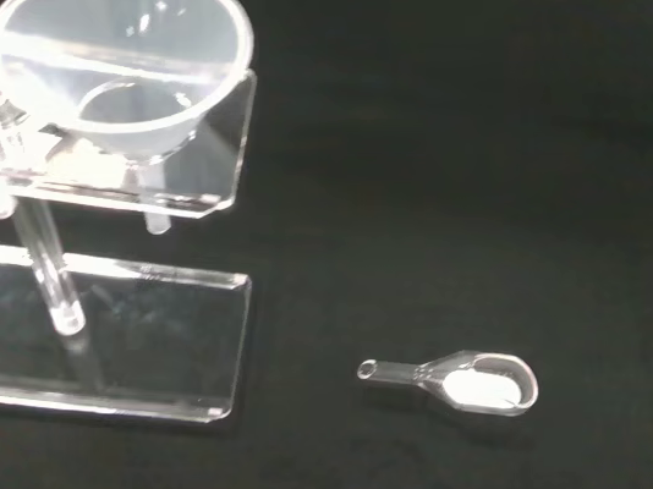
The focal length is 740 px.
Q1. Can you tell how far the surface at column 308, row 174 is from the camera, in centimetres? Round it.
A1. 54 centimetres

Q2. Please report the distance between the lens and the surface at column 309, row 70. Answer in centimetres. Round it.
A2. 60 centimetres

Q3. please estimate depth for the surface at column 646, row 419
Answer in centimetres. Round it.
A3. 46 centimetres

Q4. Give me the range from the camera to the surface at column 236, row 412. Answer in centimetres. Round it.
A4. 43 centimetres

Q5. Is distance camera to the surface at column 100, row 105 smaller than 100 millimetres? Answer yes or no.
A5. No

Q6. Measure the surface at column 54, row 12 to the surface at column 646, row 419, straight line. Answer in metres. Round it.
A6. 0.39 metres

